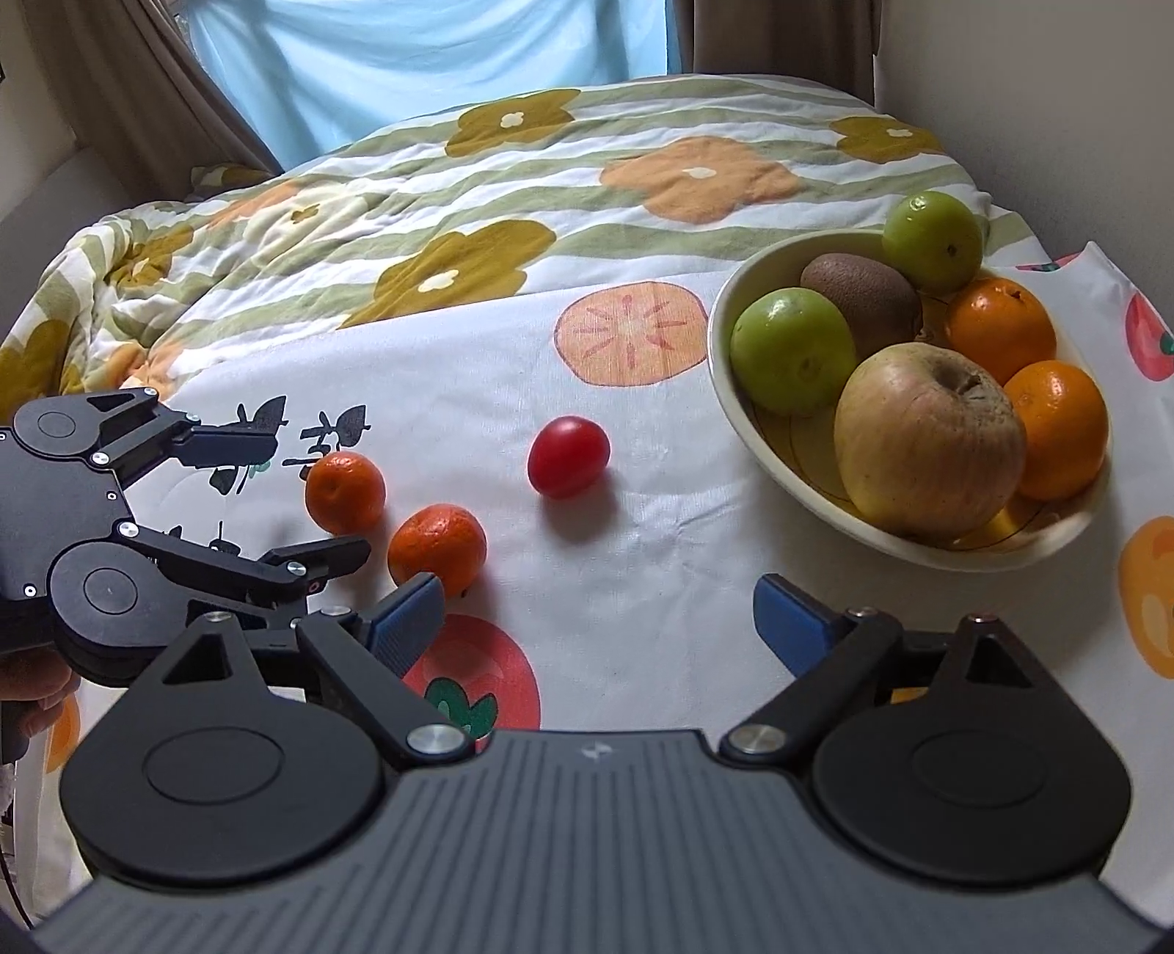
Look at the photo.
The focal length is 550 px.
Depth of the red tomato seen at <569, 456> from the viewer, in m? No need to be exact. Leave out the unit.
0.21
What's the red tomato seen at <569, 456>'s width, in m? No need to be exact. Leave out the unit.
0.03
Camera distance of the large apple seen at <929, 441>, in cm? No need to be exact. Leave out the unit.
14
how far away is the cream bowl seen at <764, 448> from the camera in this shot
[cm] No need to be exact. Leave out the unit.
19
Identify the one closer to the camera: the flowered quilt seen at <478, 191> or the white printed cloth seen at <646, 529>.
white printed cloth
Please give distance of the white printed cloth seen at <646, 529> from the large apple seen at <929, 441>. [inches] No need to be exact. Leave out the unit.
4
